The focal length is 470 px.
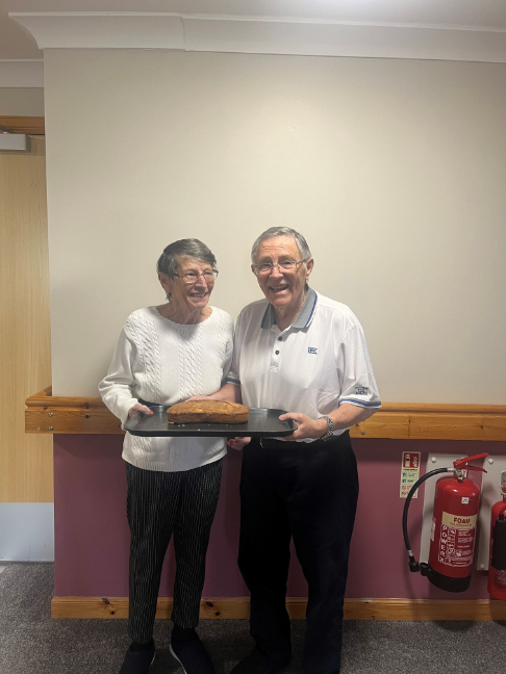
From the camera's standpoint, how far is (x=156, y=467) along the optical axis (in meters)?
1.68

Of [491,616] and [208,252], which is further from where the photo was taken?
[491,616]

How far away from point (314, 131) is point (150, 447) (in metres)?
1.47

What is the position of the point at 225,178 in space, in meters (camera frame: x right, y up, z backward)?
(-0.12, 0.68, -2.00)

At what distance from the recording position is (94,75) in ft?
6.44

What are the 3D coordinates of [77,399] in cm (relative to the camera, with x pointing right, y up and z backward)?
(-77, -28, -205)

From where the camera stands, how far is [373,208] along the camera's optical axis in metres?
2.04

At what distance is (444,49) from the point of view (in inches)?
77.6

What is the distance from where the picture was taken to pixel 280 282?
1591mm

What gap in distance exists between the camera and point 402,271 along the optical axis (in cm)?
206

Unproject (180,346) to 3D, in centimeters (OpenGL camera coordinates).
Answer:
(-26, -4, -169)

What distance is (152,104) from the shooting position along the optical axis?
6.48ft

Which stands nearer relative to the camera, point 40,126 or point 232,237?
point 232,237

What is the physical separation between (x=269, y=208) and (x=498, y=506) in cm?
166

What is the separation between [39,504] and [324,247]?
2.07 meters

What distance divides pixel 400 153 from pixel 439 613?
6.88 ft

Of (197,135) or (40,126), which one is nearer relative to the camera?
(197,135)

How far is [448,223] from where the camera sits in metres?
2.05

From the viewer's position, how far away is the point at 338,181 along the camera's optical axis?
6.64 ft

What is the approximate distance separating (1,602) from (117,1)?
8.78 ft

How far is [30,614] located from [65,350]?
1.24 metres
